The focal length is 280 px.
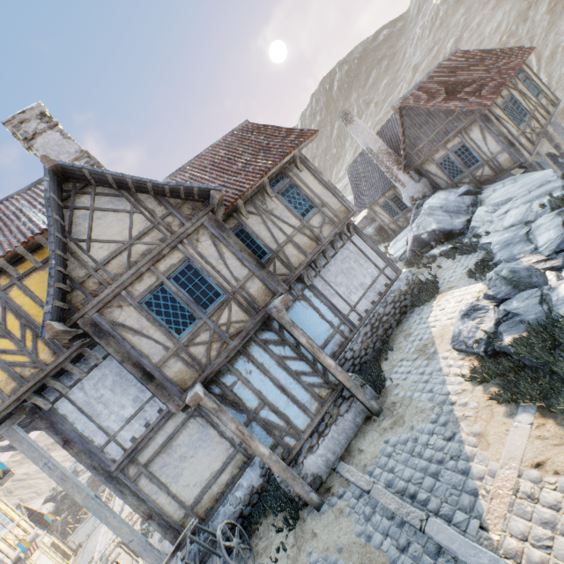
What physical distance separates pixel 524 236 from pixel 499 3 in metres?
66.6

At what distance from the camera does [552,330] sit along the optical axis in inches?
202

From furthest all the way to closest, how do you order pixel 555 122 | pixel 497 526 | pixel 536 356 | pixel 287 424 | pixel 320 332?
pixel 555 122
pixel 320 332
pixel 287 424
pixel 536 356
pixel 497 526

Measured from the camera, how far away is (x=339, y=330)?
983 centimetres

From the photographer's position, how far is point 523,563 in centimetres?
344

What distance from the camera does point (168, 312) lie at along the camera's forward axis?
6.87 metres

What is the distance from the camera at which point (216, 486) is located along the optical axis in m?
8.33

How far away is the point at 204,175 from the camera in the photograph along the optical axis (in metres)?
10.3

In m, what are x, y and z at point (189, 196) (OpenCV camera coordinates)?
(-2.48, -2.29, 7.59)

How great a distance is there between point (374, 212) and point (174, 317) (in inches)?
692

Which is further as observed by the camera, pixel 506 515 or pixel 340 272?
pixel 340 272

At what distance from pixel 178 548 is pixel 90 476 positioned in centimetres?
4260

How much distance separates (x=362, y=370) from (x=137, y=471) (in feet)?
24.0

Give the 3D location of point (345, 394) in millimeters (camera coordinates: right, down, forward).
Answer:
(1767, 3108, 7801)

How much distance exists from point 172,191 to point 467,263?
32.0 feet

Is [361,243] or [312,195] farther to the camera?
[361,243]

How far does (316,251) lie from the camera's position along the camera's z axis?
9.55m

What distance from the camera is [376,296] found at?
10.6 m

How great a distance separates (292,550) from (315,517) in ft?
2.69

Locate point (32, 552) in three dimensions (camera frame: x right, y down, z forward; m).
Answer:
(-16.49, 17.82, 18.61)

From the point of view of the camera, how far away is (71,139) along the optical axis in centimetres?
1016

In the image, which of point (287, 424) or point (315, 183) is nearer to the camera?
point (287, 424)

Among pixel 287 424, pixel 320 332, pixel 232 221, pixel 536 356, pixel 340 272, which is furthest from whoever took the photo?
pixel 340 272
